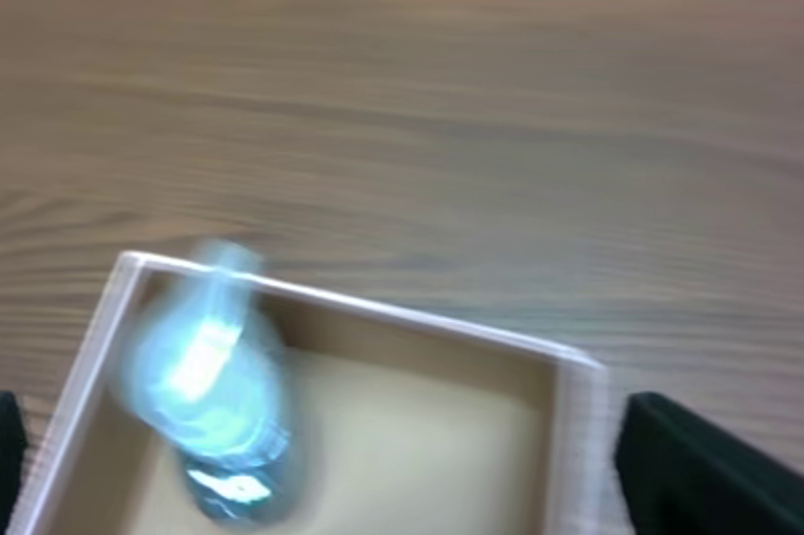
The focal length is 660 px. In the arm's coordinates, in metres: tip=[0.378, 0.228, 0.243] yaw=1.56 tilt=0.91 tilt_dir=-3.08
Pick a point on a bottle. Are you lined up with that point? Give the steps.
Bottle: pixel (205, 379)
Going straight down, the gripper lands at: (364, 497)
Gap right in the image ≈ -0.040 m
Gap up in the image ≈ 0.026 m
Image right, in the arm's axes = (cos(yaw), sin(yaw)) = (cos(1.56), sin(1.56)) = (0.011, 1.000)
Image up, in the arm's axes = (-sin(yaw), cos(yaw)) = (-1.000, 0.011)
Move = gap right * image right + gap up * image up = -0.040 * (0.011, 1.000) + 0.026 * (-1.000, 0.011) = (-0.026, -0.040) m
Target = tip + move = (0.378, 0.228) + (-0.026, -0.040) = (0.352, 0.188) m
Distance to move = sqrt((-0.026)^2 + (-0.040)^2) = 0.048 m
Lined up (within 0.02 m)? 0.048 >= 0.02, so no
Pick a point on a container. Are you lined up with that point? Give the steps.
Container: pixel (337, 309)
Going straight down, the gripper lands at: (364, 497)
Gap right in the image ≈ -0.007 m
Gap up in the image ≈ 0.068 m
Image right, in the arm's axes = (cos(yaw), sin(yaw)) = (cos(1.56), sin(1.56)) = (0.011, 1.000)
Image up, in the arm's axes = (-sin(yaw), cos(yaw)) = (-1.000, 0.011)
Move = gap right * image right + gap up * image up = -0.007 * (0.011, 1.000) + 0.068 * (-1.000, 0.011) = (-0.068, -0.006) m
Target = tip + move = (0.378, 0.228) + (-0.068, -0.006) = (0.310, 0.222) m
Distance to move = sqrt((-0.068)^2 + (-0.006)^2) = 0.068 m
Lined up (within 0.02 m)? 0.068 >= 0.02, so no
